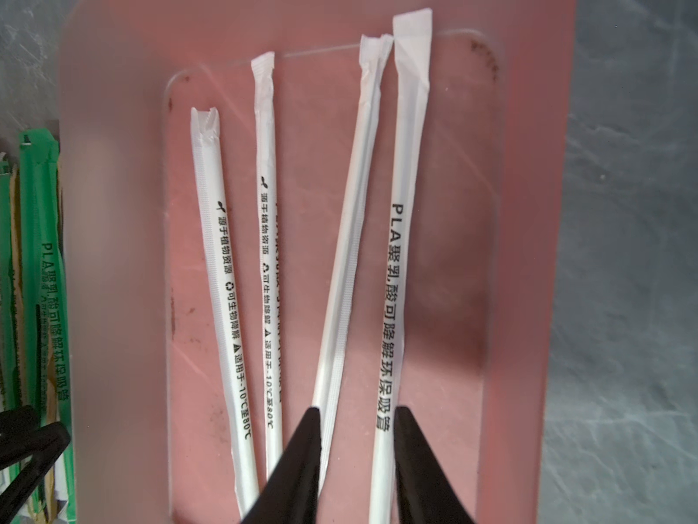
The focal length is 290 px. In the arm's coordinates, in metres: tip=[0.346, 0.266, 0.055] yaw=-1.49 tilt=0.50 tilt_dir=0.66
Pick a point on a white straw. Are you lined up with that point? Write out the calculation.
White straw: pixel (204, 118)
Spot straight below the gripper: (382, 377)
Gap right in the picture ≈ -0.090 m
Gap up in the picture ≈ 0.111 m
Picture right, in the arm's axes = (cos(yaw), sin(yaw)) = (cos(-1.49), sin(-1.49)) = (0.081, -0.997)
Picture up, in the arm's axes = (-sin(yaw), cos(yaw)) = (0.997, 0.081)
Move = gap right * picture right + gap up * picture up = -0.090 * (0.081, -0.997) + 0.111 * (0.997, 0.081) = (0.103, 0.099) m
New position = tip + move = (0.346, 0.266) + (0.103, 0.099) = (0.449, 0.365) m
Length of the move = sqrt(0.103^2 + 0.099^2) = 0.143 m
Lined up (within 0.02 m)? 0.143 >= 0.02, so no
